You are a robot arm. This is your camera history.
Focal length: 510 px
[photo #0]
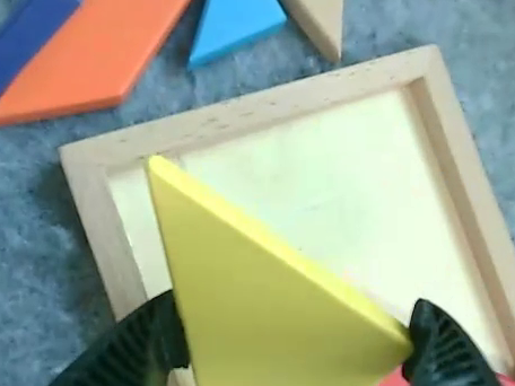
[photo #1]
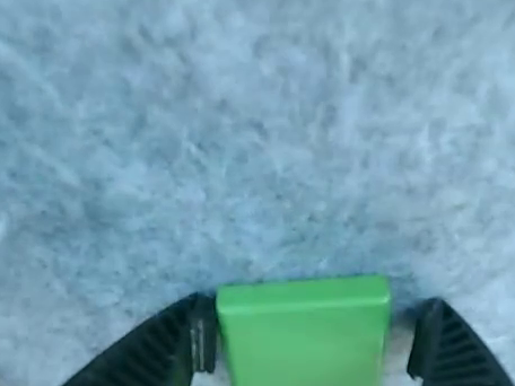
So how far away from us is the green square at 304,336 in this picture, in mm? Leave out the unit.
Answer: 107
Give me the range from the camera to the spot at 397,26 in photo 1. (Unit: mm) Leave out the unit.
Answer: 80
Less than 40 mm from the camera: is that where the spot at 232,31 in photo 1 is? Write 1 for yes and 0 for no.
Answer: 0
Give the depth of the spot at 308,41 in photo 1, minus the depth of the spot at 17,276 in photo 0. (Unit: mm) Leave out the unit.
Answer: -52
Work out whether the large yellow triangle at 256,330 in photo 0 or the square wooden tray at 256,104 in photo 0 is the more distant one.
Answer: square wooden tray
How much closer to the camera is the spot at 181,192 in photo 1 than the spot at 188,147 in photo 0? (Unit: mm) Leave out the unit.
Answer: 47
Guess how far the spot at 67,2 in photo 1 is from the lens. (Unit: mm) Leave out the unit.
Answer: 76
